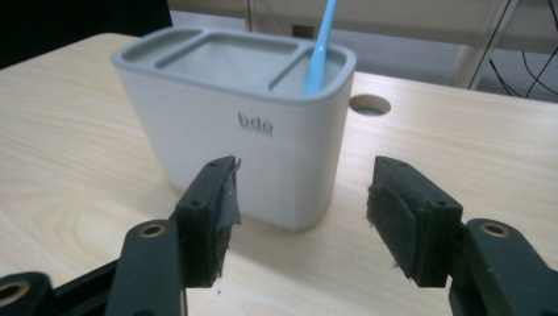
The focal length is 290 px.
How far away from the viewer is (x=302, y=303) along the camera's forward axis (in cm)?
17.4

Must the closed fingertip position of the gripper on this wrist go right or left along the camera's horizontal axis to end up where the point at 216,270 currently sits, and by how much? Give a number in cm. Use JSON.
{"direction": "left", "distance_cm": 2.5}

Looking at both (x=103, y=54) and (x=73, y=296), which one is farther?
(x=103, y=54)

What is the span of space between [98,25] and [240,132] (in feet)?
4.840

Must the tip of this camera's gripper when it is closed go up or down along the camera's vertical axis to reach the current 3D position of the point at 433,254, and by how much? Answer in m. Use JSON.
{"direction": "down", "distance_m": 0.018}

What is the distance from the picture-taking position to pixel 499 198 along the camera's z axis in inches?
9.03

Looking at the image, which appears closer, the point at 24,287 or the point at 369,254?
the point at 24,287

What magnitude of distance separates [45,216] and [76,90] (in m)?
0.228

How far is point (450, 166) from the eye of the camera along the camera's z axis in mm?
258

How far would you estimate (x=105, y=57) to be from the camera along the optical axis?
46.9 cm

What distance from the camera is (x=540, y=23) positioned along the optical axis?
3.486 ft

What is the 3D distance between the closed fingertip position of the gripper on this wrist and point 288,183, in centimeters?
6.7

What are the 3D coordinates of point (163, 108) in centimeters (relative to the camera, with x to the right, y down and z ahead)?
(-7.3, -3.1, 18.2)

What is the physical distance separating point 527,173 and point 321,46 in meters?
0.218

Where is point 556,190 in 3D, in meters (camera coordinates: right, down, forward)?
(0.228, 0.027, 0.234)

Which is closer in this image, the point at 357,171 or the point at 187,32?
the point at 187,32

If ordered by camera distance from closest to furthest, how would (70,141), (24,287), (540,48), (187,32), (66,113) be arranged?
1. (24,287)
2. (187,32)
3. (70,141)
4. (66,113)
5. (540,48)

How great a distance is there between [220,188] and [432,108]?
12.66 inches

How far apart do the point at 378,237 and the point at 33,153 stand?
338mm

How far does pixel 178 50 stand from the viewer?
188mm

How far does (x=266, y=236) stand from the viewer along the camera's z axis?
210mm

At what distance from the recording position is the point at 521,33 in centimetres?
111.0

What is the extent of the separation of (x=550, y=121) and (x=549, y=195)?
12.3cm

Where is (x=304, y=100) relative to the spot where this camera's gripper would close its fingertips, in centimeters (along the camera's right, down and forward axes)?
(0.4, -3.4, 2.3)

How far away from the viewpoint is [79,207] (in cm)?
23.6

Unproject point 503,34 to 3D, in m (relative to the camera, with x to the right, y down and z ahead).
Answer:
(0.902, -0.494, 1.140)

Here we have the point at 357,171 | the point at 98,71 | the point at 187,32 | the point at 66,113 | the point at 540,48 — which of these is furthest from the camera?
the point at 540,48
